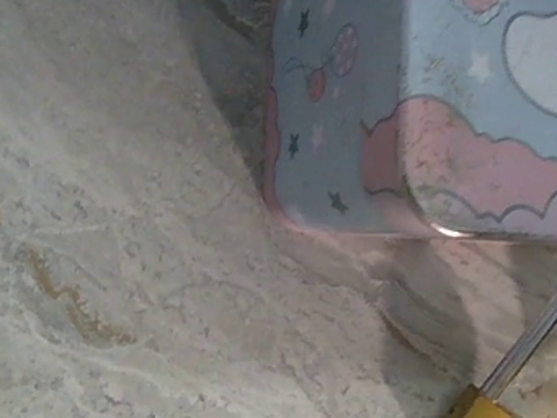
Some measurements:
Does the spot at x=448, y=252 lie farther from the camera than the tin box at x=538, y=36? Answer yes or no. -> yes
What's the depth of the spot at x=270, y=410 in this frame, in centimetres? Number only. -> 18.2
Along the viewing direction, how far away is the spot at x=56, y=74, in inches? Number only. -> 6.5
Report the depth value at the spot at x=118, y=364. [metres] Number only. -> 0.165
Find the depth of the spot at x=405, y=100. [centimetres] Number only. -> 12.0
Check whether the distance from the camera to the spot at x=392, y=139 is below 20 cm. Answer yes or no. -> yes
